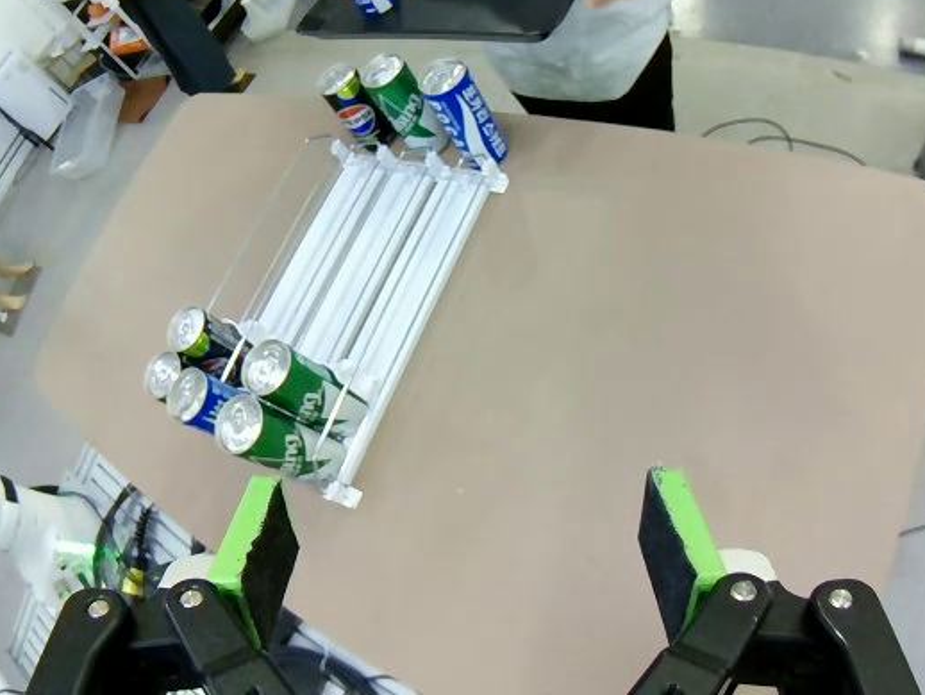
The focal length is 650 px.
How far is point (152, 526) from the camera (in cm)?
85.2
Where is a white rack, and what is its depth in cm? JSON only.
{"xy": [356, 279], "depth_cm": 71.3}
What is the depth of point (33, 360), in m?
2.423
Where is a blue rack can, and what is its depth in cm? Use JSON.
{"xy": [450, 92], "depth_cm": 62.3}
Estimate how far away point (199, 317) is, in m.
0.610
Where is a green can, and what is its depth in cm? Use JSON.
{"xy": [391, 83], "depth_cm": 65.9}
